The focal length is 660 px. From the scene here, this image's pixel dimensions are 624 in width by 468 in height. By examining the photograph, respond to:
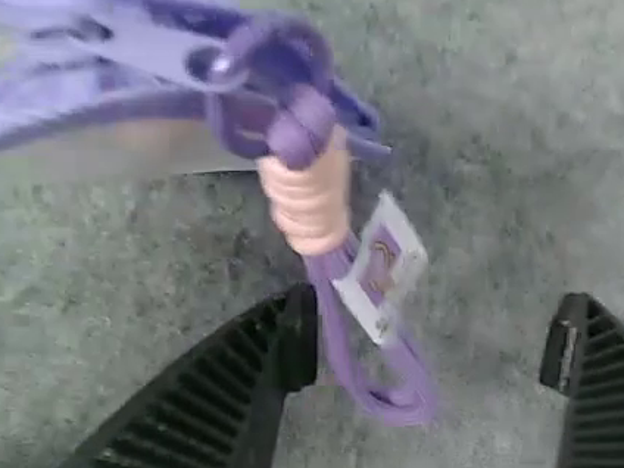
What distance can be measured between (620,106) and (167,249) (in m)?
0.21

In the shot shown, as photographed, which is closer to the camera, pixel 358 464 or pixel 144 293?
pixel 358 464

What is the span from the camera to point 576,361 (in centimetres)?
10.7

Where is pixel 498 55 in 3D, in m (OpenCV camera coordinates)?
(0.089, -0.086, 0.308)

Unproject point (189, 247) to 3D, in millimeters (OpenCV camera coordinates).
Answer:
(-54, 6, 303)

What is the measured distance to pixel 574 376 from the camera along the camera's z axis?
0.10m

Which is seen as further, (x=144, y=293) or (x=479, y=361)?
(x=144, y=293)

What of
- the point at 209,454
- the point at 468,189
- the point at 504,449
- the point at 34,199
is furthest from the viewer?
the point at 34,199

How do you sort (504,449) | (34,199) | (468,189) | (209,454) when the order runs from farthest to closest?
1. (34,199)
2. (468,189)
3. (504,449)
4. (209,454)

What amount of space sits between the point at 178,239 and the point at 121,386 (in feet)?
0.22

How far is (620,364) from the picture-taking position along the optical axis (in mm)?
102

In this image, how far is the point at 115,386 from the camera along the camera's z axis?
0.29m

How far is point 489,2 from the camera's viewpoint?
1.044 feet

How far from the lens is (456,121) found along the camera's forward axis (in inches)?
11.84

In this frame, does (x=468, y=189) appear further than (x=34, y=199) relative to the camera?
No

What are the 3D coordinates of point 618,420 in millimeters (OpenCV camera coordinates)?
(43, 26, 91)

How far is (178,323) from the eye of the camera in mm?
292

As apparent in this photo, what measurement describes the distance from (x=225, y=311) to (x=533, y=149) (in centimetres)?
15.3

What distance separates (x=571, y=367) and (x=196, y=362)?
60 millimetres

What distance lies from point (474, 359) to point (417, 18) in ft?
0.55

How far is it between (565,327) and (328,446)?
0.17m

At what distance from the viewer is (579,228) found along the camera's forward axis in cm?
27.5

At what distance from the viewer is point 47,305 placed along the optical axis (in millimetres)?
305
